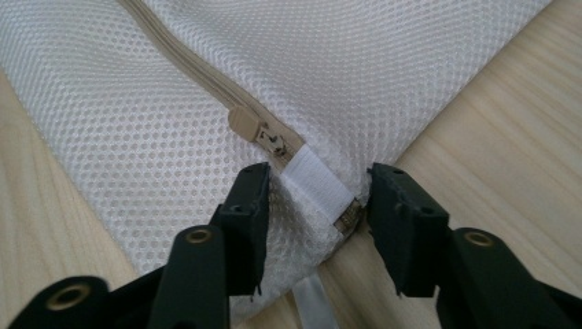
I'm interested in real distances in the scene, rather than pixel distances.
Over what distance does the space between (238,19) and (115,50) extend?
57mm

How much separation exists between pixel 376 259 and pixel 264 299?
0.042 m

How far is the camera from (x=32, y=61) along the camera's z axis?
12.8cm

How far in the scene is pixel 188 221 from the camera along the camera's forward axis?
93 millimetres

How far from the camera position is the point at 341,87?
0.112m

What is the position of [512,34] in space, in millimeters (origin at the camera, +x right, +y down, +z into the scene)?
(93, -54, 124)

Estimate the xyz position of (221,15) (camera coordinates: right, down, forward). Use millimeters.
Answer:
(-35, -76, 151)

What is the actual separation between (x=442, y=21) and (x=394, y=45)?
0.93 inches

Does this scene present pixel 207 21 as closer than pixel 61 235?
No

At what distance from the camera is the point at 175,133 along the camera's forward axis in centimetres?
10.3

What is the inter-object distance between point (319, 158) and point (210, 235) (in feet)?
0.133

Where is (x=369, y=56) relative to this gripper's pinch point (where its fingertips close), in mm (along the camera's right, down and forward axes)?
(24, -52, 12)

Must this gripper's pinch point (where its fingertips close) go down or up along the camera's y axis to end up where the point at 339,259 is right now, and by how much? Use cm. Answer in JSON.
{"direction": "down", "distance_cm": 2.5}

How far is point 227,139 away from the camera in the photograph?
101 mm

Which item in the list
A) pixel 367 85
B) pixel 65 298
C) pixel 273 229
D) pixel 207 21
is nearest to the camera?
pixel 65 298

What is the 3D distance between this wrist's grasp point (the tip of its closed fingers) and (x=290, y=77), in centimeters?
4.0

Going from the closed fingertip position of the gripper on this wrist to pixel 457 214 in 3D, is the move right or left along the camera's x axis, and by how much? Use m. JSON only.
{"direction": "right", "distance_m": 0.051}

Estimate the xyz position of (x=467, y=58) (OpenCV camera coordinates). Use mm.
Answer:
(67, -40, 112)

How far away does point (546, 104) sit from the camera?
4.83 inches

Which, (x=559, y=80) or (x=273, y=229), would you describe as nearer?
(x=273, y=229)

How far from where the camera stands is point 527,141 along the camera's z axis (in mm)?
116

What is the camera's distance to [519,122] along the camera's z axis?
0.120 meters

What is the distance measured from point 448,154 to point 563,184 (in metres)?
0.041

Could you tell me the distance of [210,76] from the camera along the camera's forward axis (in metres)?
0.116

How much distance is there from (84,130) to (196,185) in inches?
1.92

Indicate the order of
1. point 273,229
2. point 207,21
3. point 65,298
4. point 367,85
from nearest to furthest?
point 65,298 < point 273,229 < point 367,85 < point 207,21

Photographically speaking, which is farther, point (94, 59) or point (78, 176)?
point (94, 59)
